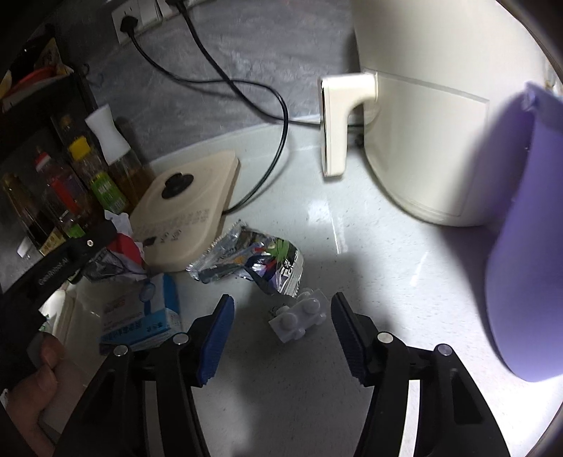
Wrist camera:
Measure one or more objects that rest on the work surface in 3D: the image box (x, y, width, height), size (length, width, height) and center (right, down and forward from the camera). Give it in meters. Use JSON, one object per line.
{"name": "crumpled snack wrapper", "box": [186, 220, 117, 77], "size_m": [0.080, 0.060, 0.042], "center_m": [-0.025, 0.035, 0.171]}

